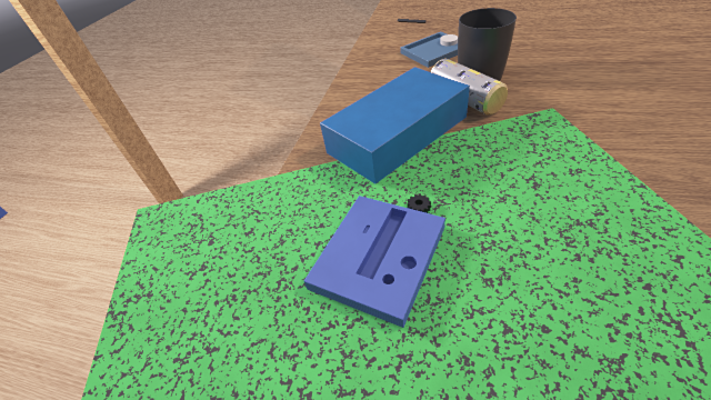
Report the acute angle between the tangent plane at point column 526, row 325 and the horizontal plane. 0°.
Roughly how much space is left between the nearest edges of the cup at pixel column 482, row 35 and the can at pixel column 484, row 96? 0.009 metres.
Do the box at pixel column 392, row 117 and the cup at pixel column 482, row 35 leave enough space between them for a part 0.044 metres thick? Yes.
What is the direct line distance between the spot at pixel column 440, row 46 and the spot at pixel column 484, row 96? 0.262 metres.
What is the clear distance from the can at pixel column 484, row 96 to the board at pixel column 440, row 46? 0.072 metres.
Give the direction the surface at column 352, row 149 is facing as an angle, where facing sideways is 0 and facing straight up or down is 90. 1°.
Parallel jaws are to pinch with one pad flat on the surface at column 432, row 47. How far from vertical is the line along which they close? 3°.
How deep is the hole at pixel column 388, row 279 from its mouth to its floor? 0.012 metres.
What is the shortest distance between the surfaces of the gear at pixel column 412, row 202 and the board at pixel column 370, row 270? 0.005 metres.
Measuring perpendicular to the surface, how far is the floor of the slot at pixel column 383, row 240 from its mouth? 0.013 metres.
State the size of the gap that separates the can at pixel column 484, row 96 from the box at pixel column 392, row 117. 0.012 metres.
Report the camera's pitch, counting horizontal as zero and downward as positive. 45°.
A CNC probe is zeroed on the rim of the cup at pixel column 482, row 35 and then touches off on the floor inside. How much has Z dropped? 0.099 metres.
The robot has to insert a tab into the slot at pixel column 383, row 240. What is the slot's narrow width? 0.021 metres.
